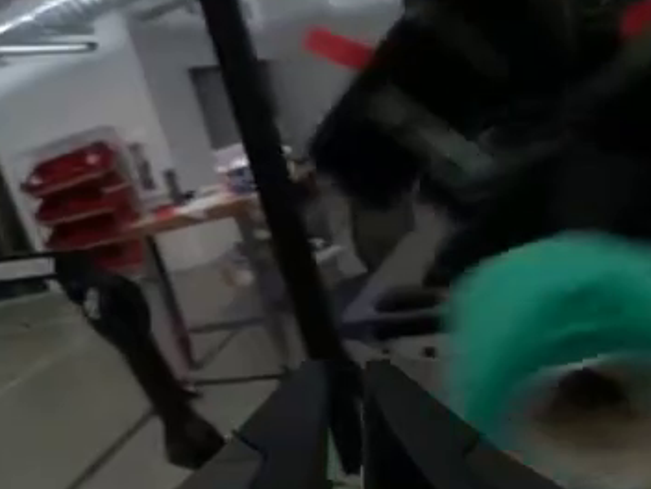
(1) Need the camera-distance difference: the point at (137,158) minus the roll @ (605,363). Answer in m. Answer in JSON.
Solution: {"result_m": 5.07}
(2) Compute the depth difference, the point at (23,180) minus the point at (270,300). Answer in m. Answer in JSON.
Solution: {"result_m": 1.99}
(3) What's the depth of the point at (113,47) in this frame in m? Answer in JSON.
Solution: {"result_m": 5.03}
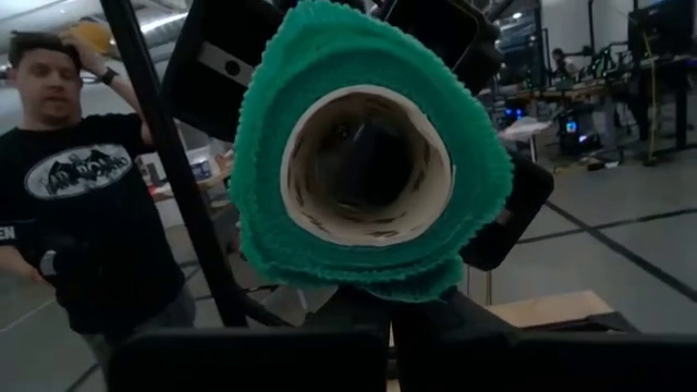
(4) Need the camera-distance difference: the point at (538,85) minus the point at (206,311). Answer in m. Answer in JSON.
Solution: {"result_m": 1.73}
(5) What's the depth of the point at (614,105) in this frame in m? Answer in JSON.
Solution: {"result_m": 3.73}
